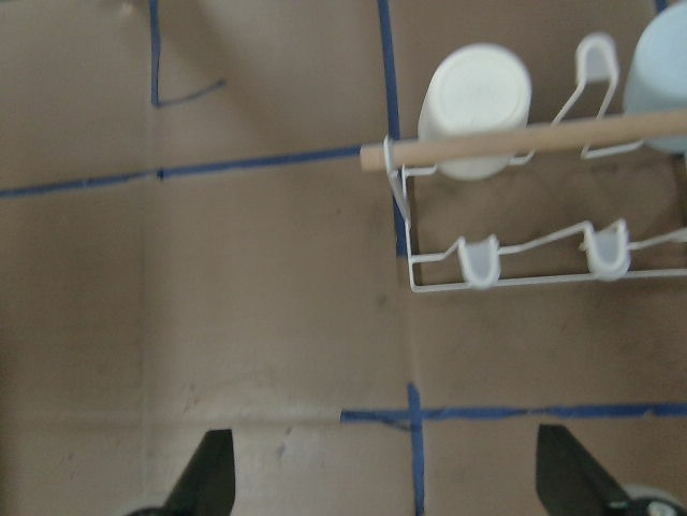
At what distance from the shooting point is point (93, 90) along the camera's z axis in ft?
1.625

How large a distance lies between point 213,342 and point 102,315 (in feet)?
0.385

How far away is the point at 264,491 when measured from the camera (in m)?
0.435

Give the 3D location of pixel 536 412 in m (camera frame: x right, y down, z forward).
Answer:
(0.150, 0.121, 0.393)

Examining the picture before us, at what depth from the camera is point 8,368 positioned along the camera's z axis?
49.7 cm

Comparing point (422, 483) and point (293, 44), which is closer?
point (422, 483)

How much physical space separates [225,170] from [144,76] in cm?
13.0

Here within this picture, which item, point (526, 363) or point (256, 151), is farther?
point (256, 151)

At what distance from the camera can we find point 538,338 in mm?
396

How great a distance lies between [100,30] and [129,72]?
58 millimetres

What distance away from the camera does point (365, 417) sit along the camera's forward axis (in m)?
0.421

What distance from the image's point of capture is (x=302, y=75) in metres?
0.451

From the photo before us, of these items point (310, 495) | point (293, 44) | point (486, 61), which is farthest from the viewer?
point (293, 44)

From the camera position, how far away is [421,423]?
411 millimetres

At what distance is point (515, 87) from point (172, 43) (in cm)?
33.2

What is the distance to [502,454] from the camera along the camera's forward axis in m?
0.396

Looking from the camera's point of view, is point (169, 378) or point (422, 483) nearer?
point (422, 483)

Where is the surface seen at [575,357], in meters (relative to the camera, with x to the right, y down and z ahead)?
(0.179, 0.077, 0.389)

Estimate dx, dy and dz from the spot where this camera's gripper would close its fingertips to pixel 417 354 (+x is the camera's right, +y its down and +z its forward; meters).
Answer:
(0.047, 0.022, 0.254)

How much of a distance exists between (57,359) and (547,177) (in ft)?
1.574

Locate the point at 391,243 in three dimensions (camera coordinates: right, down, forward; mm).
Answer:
(39, -12, 424)

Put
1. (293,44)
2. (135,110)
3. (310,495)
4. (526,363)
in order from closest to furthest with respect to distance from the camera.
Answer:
(526,363)
(310,495)
(293,44)
(135,110)

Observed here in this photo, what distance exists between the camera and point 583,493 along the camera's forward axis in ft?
0.384

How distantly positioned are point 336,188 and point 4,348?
0.373 metres

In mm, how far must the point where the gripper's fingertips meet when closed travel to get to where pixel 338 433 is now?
280

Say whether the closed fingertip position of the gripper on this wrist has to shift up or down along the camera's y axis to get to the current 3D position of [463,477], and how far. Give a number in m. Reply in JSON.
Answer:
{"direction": "down", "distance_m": 0.119}

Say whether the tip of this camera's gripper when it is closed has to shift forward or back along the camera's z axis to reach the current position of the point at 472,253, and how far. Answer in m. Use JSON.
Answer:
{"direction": "forward", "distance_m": 0.219}
